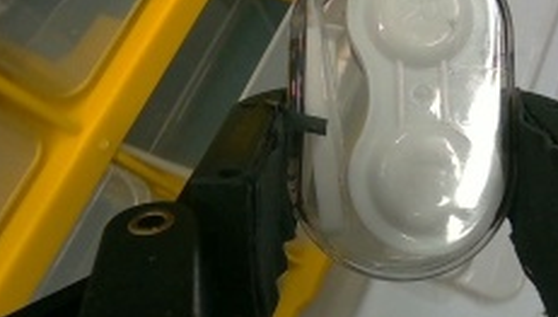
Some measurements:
point x=310, y=313/point x=49, y=231 farther from lens: point x=310, y=313
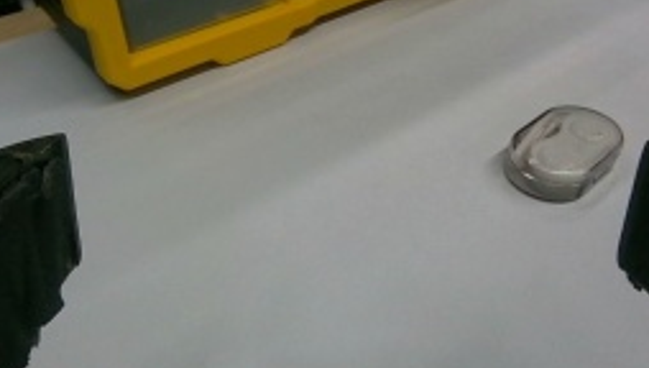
point x=571, y=21/point x=591, y=228 farther from lens: point x=571, y=21
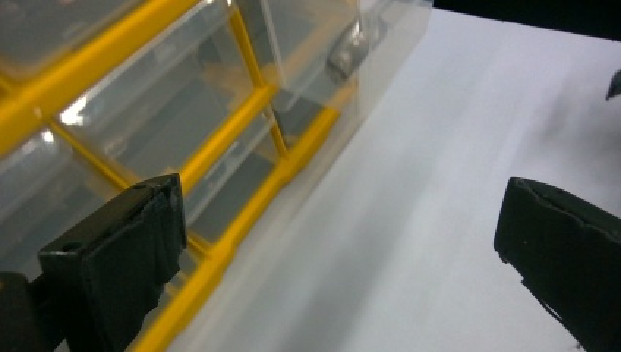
point x=538, y=49/point x=107, y=100 farther from lens: point x=538, y=49
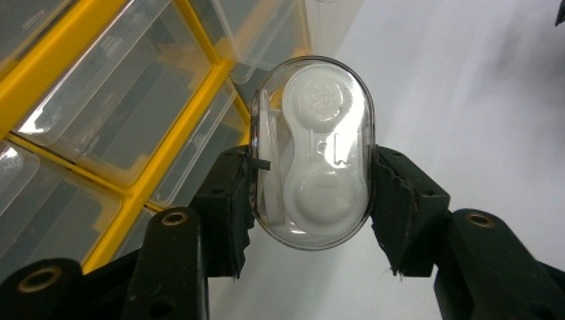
point x=13, y=79/point x=488, y=59 farther from lens: point x=488, y=59
